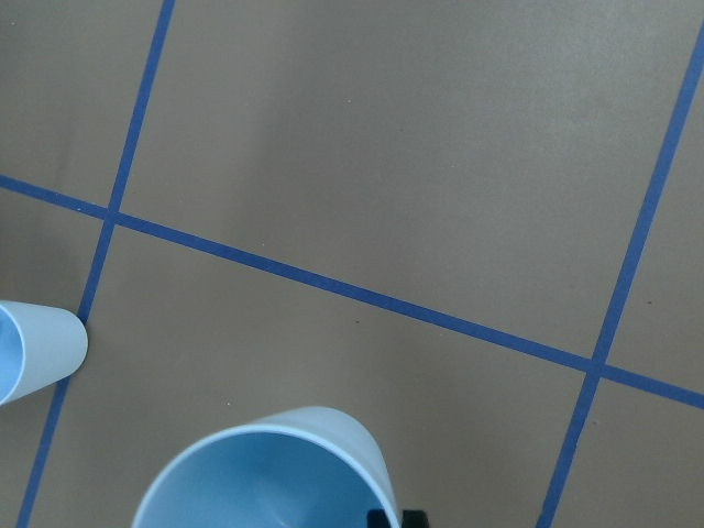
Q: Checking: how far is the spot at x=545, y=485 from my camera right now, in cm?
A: About 37.2 cm
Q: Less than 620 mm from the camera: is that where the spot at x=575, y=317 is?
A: Yes
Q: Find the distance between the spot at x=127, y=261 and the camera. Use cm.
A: About 41.2 cm
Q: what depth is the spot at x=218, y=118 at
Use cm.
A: About 40.2 cm
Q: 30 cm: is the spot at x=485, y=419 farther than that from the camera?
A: Yes
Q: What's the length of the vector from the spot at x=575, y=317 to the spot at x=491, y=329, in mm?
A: About 61 mm
